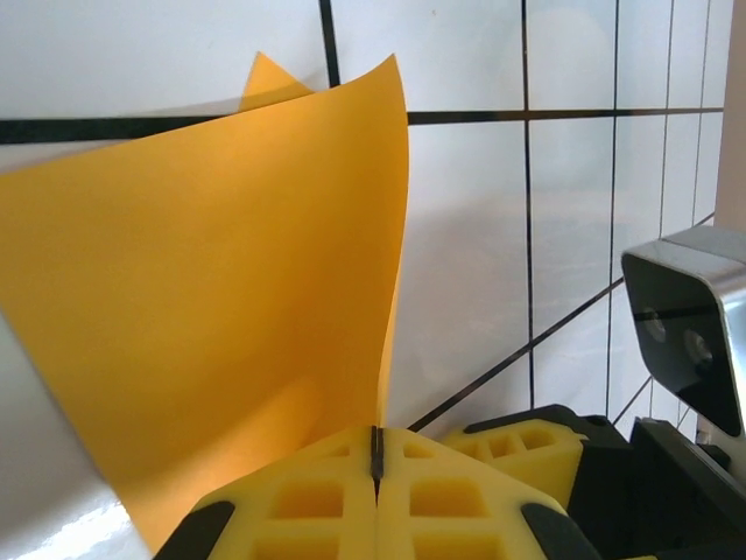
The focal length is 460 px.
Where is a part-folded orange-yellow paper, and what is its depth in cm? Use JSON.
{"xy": [198, 274], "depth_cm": 9.8}
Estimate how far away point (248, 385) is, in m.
0.109
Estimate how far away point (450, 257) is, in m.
0.160
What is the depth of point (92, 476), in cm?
8.8
